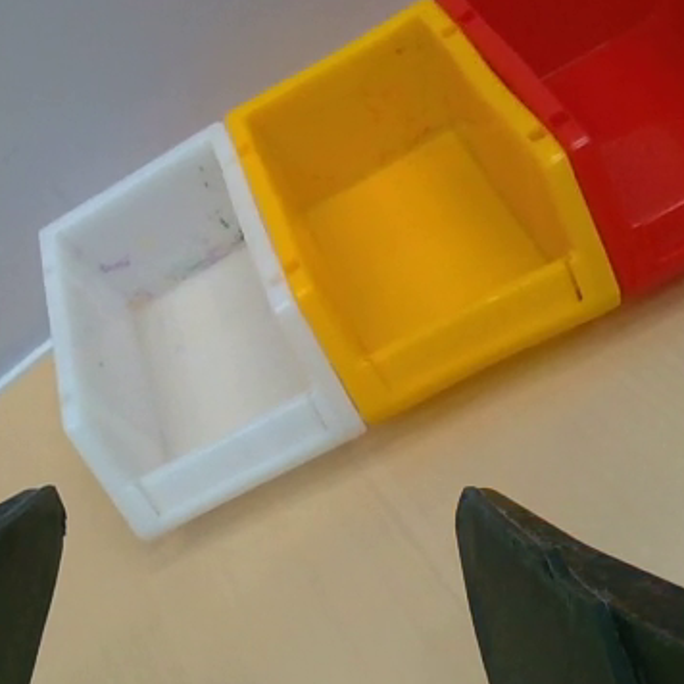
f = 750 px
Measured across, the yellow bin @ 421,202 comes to 0.121 m.
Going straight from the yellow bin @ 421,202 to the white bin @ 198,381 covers 0.158 m.
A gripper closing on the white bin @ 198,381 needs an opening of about 0.118 m.
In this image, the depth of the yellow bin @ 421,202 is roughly 0.413 m.
